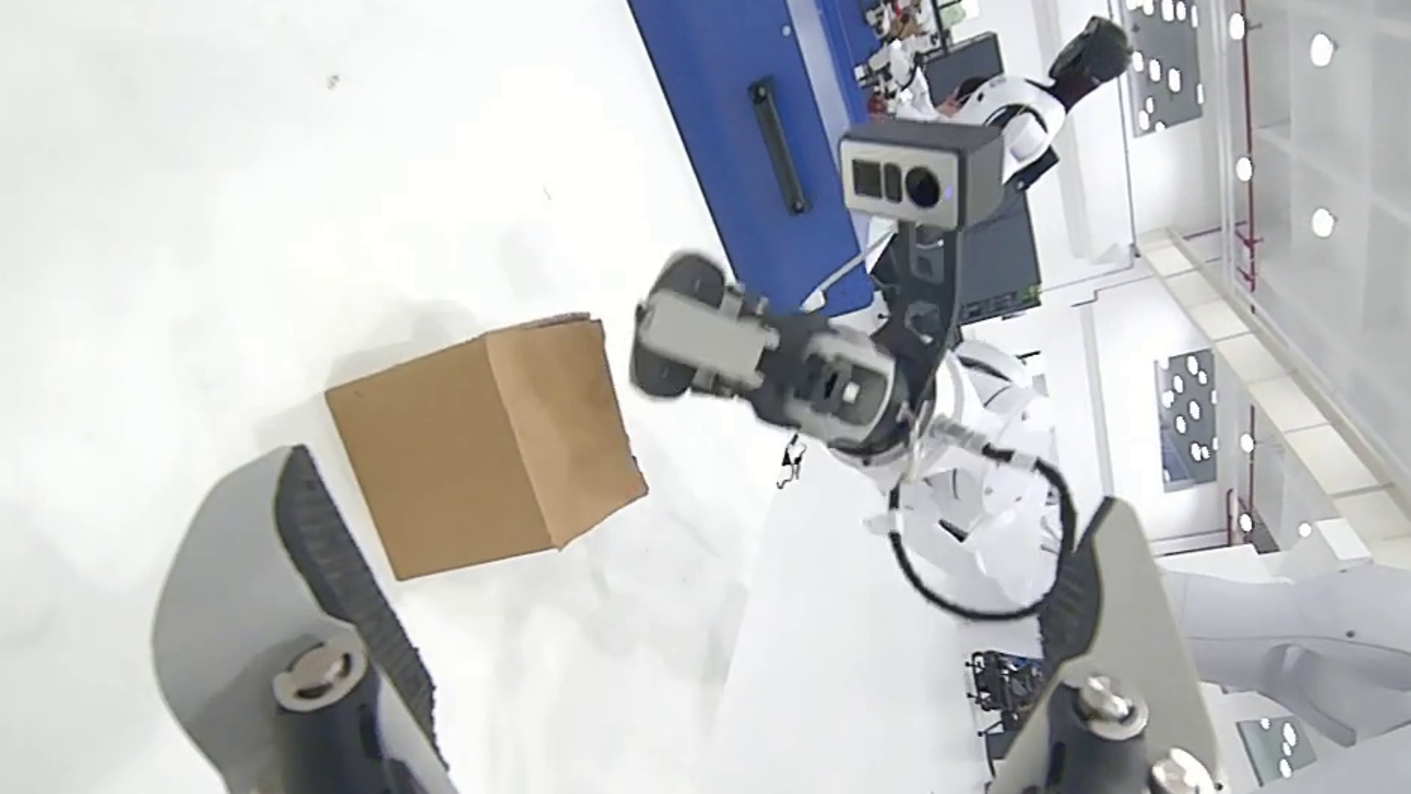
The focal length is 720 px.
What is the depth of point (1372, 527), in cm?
577.4
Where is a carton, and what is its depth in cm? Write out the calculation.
Location: (484, 448)
Opposite edges: (362, 496), (619, 406)
Apparent size = √((619 - 362)² + (496 - 406)²) = 272 px
True size ≈ 10.7 cm
Distance from the camera = focal length · true size / apparent size = 720 · 10.7 / 272 = 28.3 cm
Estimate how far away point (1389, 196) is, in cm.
505.7
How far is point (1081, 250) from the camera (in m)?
6.83
